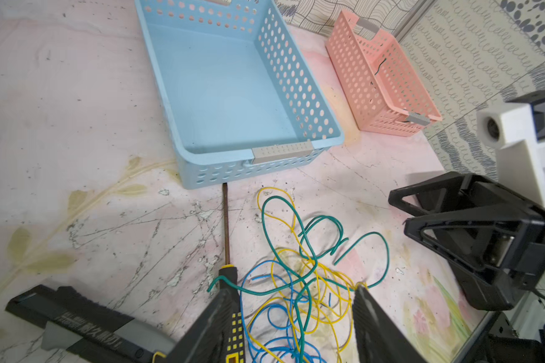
Query: Which ways, and how much each, should the gripper shift so its fingertips land on the blue basket located at x=250, y=115?
Result: Head 6.7 cm to the left, 2.5 cm up and 28.0 cm forward.
Query: Does the direction the gripper faces take it within 5 cm of the screwdriver? Write 1 for yes and 0 for no.
Result: 0
Query: If the gripper were to line up with the pink basket located at x=393, y=108, would it shift left or right?
Result: Easy: right.
Query: What is the projected distance from the fingertips to the pink basket located at x=393, y=108 along the approach direction?
Result: The pink basket located at x=393, y=108: 35.5 cm.
